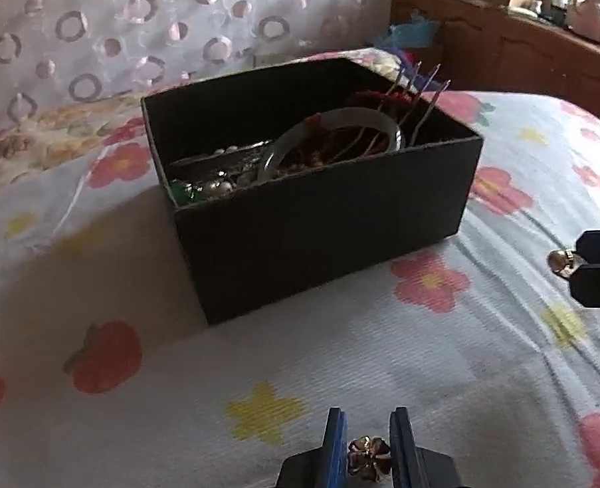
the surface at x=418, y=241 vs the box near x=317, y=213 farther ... surface at x=418, y=241
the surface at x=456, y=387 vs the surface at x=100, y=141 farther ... surface at x=100, y=141
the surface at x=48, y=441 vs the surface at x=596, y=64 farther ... surface at x=596, y=64
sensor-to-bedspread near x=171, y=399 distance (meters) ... 0.13
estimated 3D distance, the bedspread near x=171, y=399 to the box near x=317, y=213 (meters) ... 0.08
